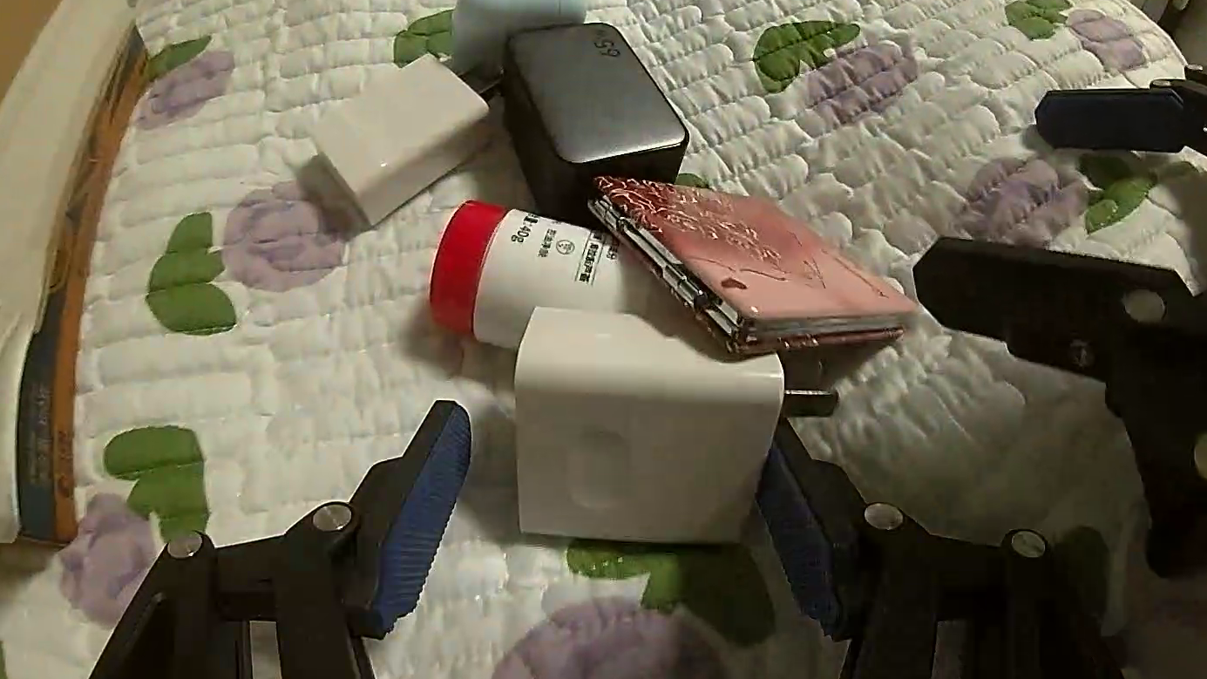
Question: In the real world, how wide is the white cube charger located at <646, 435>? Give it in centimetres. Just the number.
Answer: 4.9

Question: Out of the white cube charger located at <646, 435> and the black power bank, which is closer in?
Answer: white cube charger

